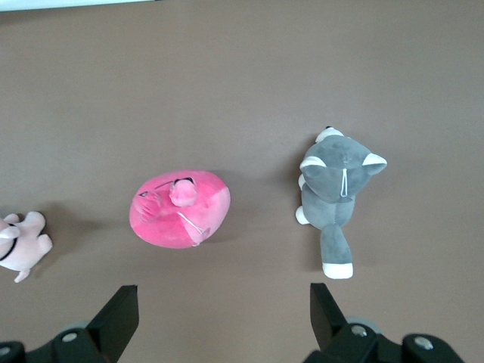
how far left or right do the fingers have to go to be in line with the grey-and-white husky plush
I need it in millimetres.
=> right by 166 mm
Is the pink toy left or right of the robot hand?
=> left
